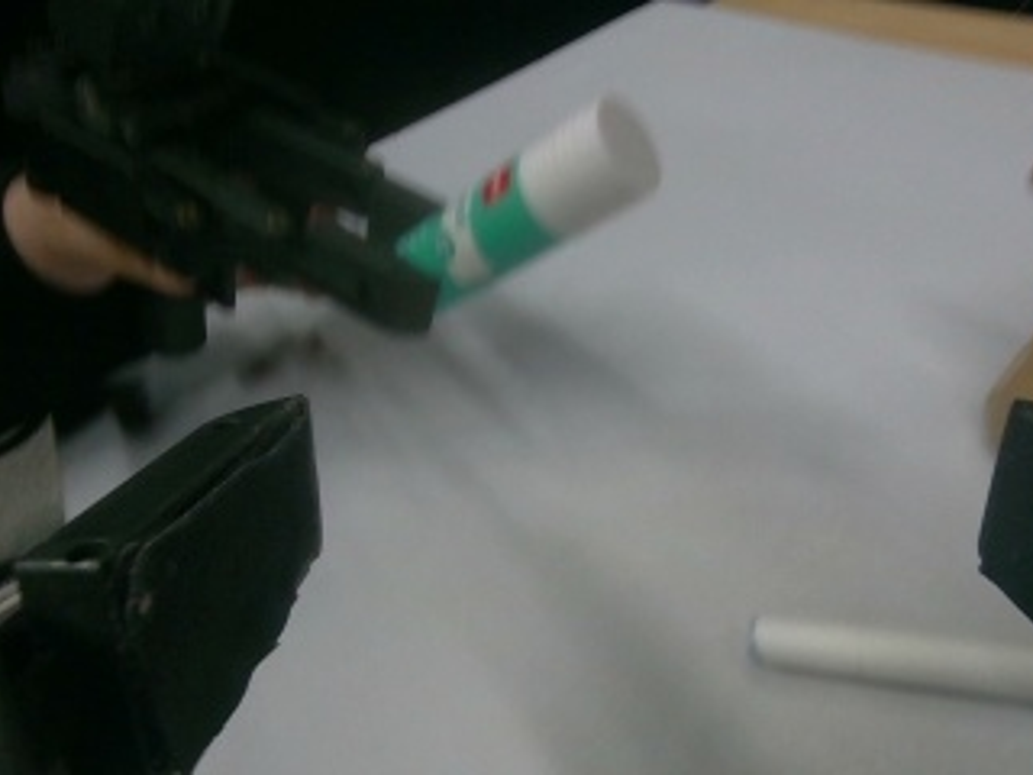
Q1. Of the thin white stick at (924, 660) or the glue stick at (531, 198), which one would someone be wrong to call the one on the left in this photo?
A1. the thin white stick

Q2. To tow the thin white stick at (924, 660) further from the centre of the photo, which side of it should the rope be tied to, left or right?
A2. right

